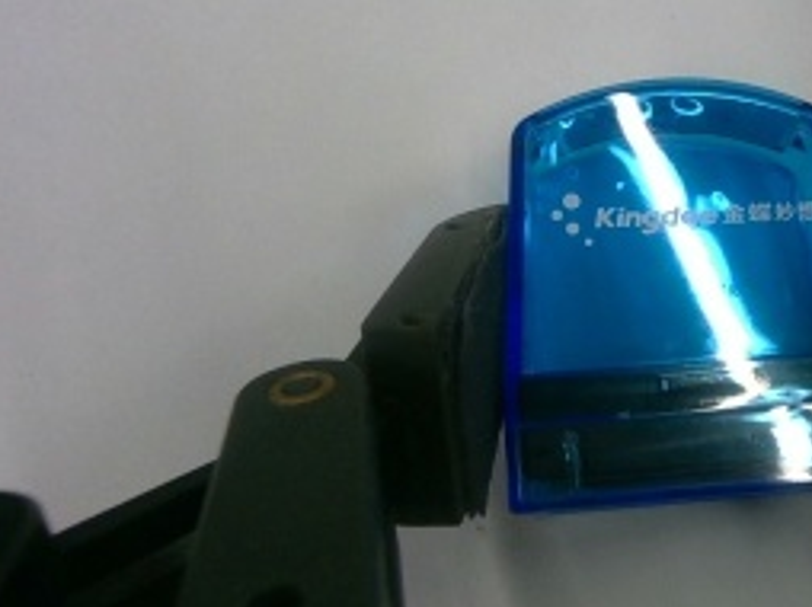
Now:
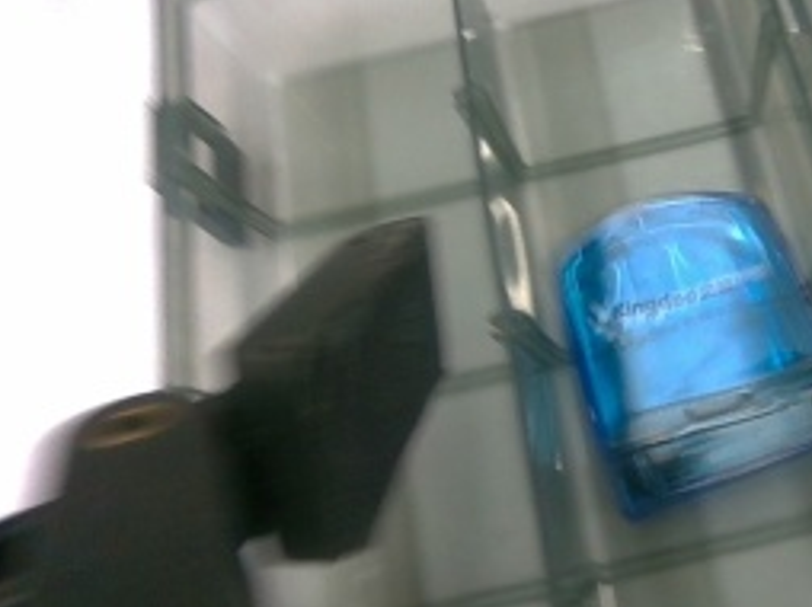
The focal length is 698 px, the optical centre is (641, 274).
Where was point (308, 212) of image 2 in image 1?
out of view
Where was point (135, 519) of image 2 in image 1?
on the gripper
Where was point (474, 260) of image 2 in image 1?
out of view
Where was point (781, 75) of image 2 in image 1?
out of view
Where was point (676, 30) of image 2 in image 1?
out of view
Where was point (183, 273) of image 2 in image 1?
out of view
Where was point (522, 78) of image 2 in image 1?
out of view
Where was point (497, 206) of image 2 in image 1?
out of view
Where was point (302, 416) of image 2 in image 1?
on the gripper
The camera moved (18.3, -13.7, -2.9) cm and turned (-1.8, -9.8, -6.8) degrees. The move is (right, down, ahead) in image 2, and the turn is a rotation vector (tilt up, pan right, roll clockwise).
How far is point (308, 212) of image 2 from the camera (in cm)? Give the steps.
Match in image 1: out of view, so can't triangulate
Estimated depth ~ 17.9 cm
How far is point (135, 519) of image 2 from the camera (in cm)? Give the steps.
Match in image 1: it moves with the camera, so can't triangulate
Estimated depth ~ 5.6 cm
